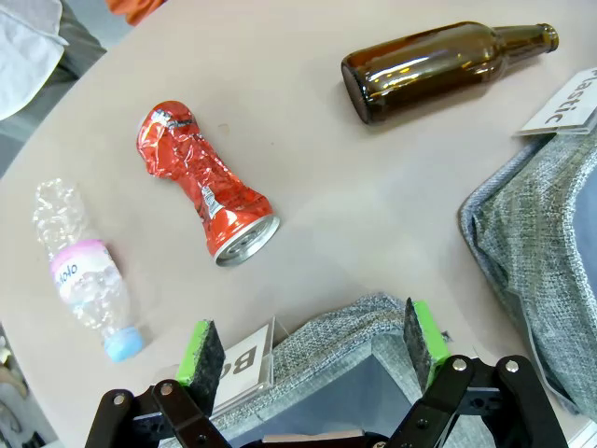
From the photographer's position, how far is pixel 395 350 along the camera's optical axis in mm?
218

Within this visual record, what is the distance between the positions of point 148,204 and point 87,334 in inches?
5.64

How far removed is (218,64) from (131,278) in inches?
8.00

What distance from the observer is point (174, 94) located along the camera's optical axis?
275 mm

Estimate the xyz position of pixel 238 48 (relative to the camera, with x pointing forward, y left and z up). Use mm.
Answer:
(270, 55, 163)

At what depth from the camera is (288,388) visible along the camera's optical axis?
16.1 centimetres

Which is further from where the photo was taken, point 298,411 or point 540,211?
point 298,411

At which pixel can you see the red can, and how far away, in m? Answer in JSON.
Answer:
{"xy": [206, 187], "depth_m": 0.214}

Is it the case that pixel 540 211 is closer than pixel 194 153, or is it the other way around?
pixel 540 211

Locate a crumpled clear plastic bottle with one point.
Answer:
(85, 271)

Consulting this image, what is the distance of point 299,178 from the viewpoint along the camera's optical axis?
25.1 cm

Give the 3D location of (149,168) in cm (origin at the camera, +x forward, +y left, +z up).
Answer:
(24.0, 11.5, 4.7)

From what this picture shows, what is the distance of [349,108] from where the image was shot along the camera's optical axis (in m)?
0.25

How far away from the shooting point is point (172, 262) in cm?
26.1

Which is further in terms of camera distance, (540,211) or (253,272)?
(253,272)

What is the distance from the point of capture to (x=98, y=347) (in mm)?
267

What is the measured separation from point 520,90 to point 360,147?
0.515 feet

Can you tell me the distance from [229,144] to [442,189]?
6.64 inches

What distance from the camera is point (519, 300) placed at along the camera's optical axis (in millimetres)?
166
